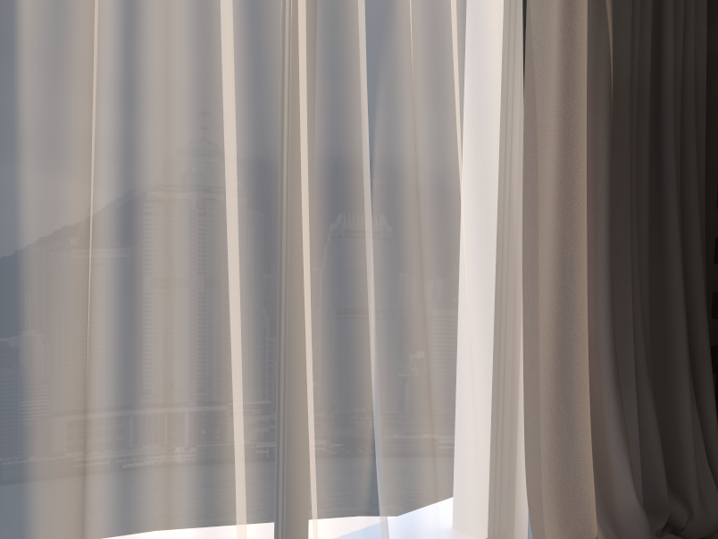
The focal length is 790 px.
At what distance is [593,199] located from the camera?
234 centimetres

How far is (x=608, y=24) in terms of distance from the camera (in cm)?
231

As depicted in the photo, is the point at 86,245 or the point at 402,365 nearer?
the point at 86,245

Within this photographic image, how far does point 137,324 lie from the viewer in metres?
1.54

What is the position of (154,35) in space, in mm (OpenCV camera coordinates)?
(-377, -435, 1499)

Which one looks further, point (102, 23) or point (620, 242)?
point (620, 242)

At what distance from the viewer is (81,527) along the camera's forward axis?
151 centimetres

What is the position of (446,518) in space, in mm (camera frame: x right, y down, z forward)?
(243, 694, 2189)

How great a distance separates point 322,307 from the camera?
6.17 ft

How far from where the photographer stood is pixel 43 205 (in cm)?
141

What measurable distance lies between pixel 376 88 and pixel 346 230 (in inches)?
14.5

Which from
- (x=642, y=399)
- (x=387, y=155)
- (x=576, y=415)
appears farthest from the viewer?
(x=642, y=399)

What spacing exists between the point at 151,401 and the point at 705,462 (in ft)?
6.36

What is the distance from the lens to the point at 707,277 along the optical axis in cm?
286

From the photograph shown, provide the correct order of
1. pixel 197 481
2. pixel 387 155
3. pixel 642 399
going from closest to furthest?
1. pixel 197 481
2. pixel 387 155
3. pixel 642 399

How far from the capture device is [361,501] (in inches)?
75.1

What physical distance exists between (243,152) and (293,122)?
0.43 ft

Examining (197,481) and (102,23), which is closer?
(102,23)

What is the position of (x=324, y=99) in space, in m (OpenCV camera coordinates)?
(-0.08, -0.39, 1.82)

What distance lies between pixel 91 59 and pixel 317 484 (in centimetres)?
108

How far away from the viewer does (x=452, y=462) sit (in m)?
2.17

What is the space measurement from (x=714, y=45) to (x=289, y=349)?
2.09 metres

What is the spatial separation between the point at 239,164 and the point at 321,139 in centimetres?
22
